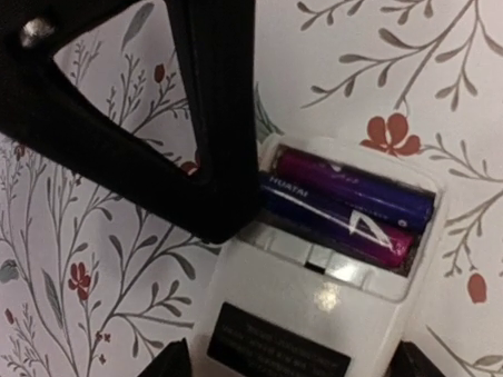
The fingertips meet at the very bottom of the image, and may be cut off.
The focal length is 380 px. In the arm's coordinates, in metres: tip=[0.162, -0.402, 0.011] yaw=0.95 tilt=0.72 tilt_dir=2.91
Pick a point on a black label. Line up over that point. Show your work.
Black label: pixel (283, 360)
Going straight down, the gripper lands at: (291, 361)
Offset right in the image ≈ 0.000 m
Offset up in the image ≈ 0.001 m
Image right, in the arm's axes = (cos(yaw), sin(yaw)) = (cos(0.95), sin(0.95)) = (0.582, 0.813)
Image up, in the arm's axes = (-sin(yaw), cos(yaw)) = (-0.813, 0.582)
Move = offset right · image right + offset up · image up = 0.000 · (0.582, 0.813) + 0.001 · (-0.813, 0.582) = (-0.001, 0.001) m
New position = tip + move = (0.162, -0.402) + (-0.001, 0.001) = (0.161, -0.401) m
Distance to move = √((-0.001)² + 0.001²) = 0.001 m
Lined up before the move (within 0.02 m)? 0.001 < 0.02, so yes
